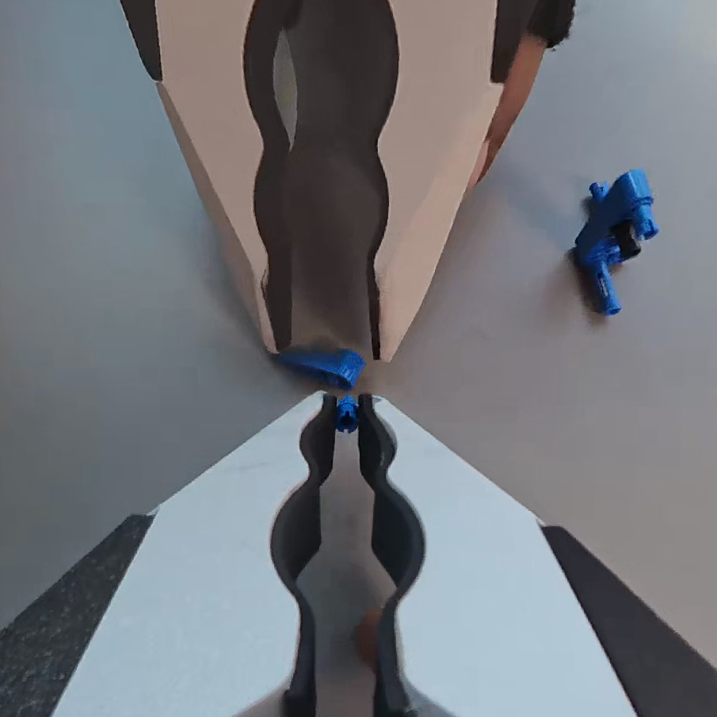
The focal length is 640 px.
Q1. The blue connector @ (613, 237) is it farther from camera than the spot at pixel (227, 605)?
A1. Yep

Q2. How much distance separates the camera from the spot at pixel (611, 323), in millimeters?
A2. 182

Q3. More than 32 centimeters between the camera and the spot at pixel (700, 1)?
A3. Nope

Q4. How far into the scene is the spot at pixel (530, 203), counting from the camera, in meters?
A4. 0.196

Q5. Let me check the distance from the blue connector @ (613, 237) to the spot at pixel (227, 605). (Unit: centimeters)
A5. 14.2

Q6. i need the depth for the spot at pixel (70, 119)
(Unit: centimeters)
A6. 19.7

